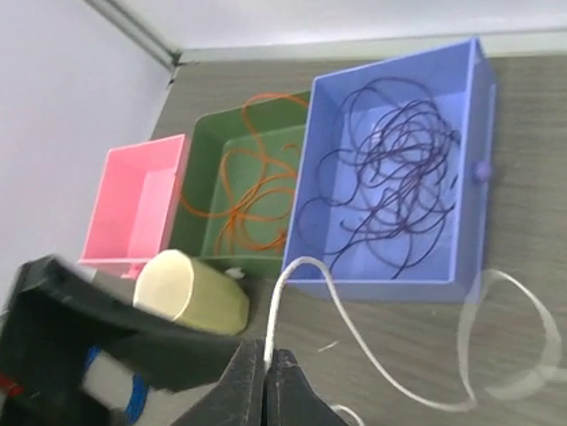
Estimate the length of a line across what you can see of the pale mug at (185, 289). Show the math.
True size ≈ 12.6 cm
Opposite edges: (141, 272), (248, 314)
Apparent size = √((248 - 141)² + (314 - 272)²) = 115 px
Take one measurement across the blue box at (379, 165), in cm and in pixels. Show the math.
True size ≈ 18.0 cm
Opposite edges: (301, 159), (489, 174)
Apparent size = √((489 - 301)² + (174 - 159)²) = 189 px
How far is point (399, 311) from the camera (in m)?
0.51
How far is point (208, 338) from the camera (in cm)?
26.6
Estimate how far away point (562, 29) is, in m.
0.51
